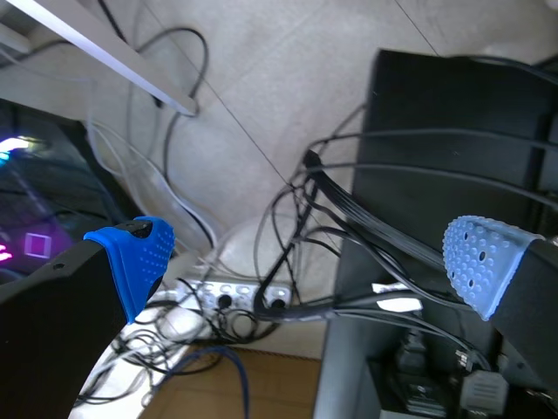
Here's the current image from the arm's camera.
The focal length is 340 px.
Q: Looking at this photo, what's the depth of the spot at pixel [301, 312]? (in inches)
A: 13.6 in
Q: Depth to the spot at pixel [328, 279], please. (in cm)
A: 82.6 cm
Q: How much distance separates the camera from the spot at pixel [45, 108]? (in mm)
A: 856 mm
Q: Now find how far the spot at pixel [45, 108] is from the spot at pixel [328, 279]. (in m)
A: 0.825 m
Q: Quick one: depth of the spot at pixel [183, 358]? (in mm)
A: 729 mm
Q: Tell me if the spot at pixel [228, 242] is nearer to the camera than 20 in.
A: no
